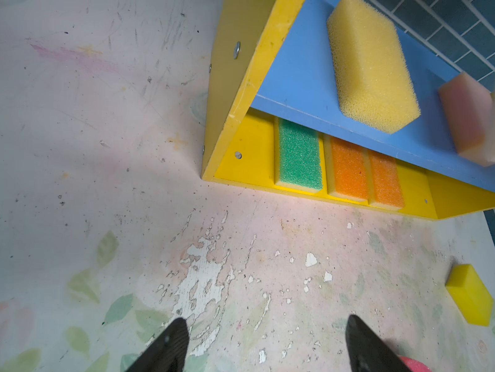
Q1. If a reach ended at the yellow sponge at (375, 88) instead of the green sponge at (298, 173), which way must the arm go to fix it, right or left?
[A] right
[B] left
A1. [B]

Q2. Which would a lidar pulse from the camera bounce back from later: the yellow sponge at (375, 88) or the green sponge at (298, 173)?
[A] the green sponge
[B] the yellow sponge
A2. [A]

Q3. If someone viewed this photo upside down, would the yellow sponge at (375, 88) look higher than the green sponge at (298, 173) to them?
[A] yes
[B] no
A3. [B]

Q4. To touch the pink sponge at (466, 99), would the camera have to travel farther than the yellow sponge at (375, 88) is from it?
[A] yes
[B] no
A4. [A]

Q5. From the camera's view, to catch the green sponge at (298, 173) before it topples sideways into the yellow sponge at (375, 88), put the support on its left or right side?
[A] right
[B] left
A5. [A]

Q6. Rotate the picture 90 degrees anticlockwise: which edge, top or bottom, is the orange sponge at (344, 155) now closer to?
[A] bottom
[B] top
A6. [B]

